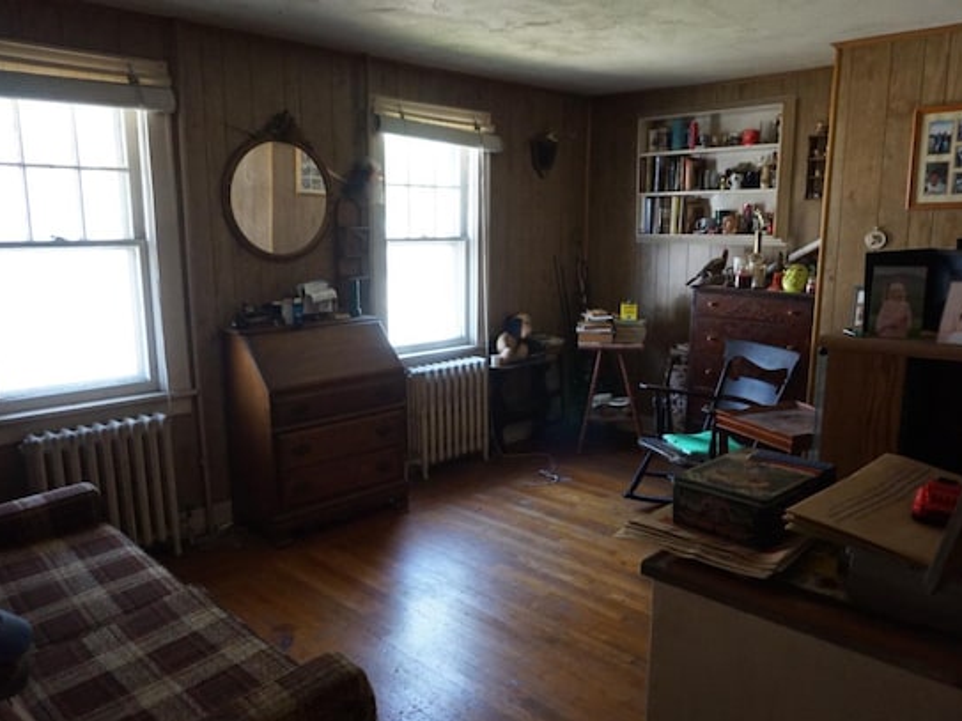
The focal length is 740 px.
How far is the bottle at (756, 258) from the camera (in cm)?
448.0
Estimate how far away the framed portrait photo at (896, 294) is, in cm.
123.0
